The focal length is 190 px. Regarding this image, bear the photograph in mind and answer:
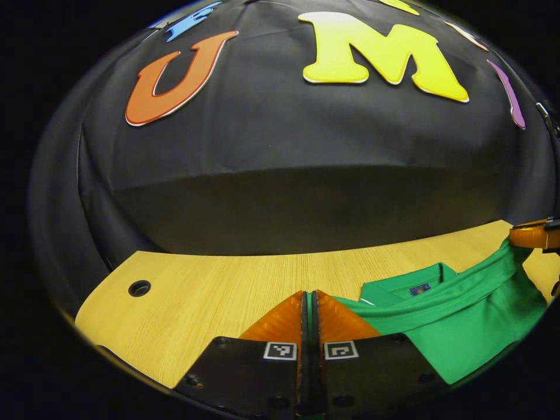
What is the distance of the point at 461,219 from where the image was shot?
25.6 cm

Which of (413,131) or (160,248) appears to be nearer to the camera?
(413,131)

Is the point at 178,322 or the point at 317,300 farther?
the point at 178,322

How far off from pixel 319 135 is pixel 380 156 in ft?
0.320

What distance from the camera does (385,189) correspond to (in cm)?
25.8

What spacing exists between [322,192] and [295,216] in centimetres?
6.2

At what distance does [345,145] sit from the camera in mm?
246

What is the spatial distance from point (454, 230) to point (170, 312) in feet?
1.795

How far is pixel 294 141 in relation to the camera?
0.845 feet

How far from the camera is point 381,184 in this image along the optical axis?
10.06 inches

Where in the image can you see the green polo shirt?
(465, 326)

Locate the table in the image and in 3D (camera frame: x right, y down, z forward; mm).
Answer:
[220, 286], at (-92, 124, 244)

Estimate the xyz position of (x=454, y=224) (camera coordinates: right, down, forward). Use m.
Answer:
(0.360, 0.032, 0.263)

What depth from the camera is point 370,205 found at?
272 millimetres

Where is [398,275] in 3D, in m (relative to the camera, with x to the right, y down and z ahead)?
(0.170, 0.109, 0.217)

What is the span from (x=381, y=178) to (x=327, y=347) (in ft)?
0.878

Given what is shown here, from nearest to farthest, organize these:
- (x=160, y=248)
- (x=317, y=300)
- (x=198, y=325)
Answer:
(x=317, y=300)
(x=198, y=325)
(x=160, y=248)

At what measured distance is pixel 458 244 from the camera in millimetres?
230

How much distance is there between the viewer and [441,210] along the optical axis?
25.6cm
